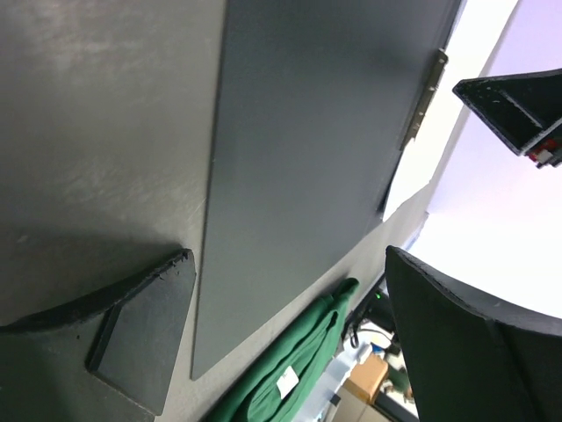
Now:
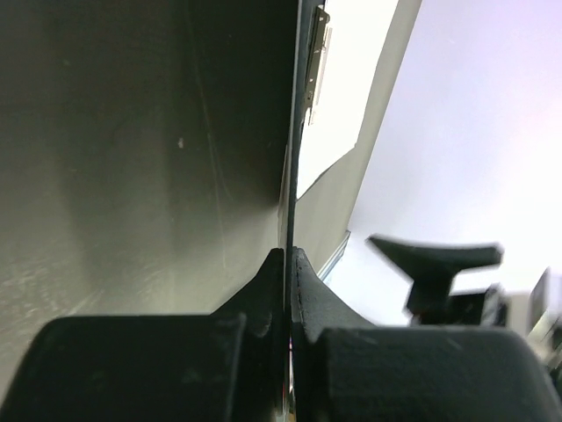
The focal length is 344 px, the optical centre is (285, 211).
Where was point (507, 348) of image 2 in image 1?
on the gripper
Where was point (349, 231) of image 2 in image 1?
[428, 213]
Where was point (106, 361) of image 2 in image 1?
on the gripper
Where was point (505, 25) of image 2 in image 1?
out of view
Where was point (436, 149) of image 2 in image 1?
hidden
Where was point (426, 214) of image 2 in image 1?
[521, 200]
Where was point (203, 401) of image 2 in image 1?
on the gripper
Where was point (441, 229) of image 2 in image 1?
[538, 217]
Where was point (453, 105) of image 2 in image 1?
out of view
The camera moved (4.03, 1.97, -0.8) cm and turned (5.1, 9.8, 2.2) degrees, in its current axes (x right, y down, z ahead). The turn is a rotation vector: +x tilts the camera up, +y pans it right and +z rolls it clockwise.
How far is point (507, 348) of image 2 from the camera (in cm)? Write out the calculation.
Same point in image 1: it moves with the camera, so can't triangulate
Depth ≈ 3.1 cm
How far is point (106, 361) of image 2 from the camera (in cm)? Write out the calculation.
Same point in image 1: it moves with the camera, so can't triangulate
Depth ≈ 3.1 cm
